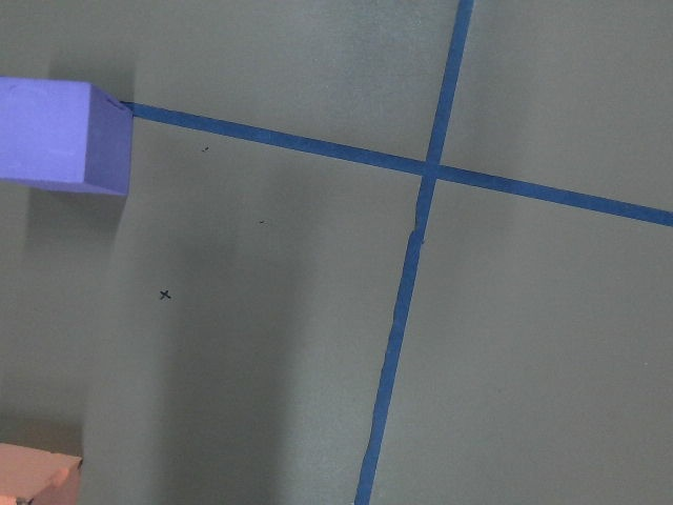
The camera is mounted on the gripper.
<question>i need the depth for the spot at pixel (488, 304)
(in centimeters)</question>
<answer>Somewhere near 34.3 centimeters.</answer>
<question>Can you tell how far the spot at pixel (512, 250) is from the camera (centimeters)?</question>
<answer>Around 34.3 centimeters.</answer>
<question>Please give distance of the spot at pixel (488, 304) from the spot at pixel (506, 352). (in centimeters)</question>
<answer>Around 3.6 centimeters.</answer>
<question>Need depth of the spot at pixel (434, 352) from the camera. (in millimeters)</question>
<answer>Somewhere near 343 millimeters.</answer>
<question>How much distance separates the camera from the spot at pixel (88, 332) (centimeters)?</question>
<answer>It's 34.2 centimeters away.</answer>
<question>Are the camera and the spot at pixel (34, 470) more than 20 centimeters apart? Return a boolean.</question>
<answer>True</answer>
